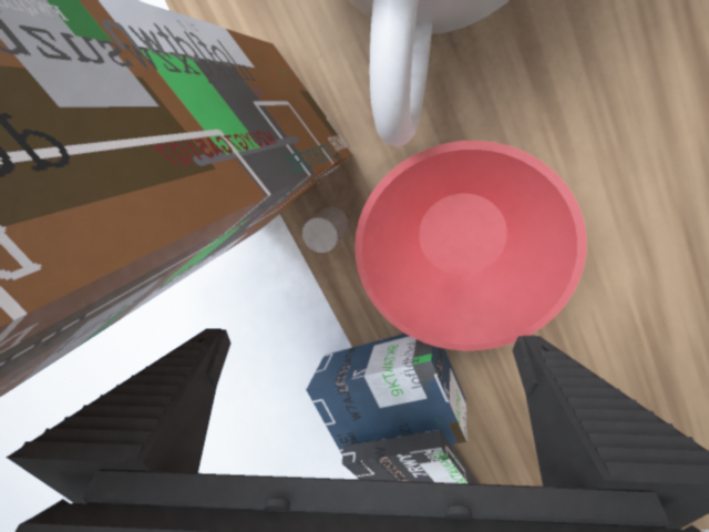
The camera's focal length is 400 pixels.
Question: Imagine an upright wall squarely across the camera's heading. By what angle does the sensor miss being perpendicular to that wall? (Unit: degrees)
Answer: 26°

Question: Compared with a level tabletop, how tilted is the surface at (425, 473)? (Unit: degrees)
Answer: 20°

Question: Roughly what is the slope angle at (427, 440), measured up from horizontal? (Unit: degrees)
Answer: 70°

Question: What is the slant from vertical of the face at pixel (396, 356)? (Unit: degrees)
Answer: 0°

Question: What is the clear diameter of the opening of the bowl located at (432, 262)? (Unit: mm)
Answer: 79 mm

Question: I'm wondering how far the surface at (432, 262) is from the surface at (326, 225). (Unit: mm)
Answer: 52 mm

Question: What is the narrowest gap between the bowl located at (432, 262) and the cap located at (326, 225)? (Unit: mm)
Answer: 13 mm

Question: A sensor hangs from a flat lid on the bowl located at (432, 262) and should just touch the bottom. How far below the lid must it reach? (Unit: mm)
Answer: 26 mm

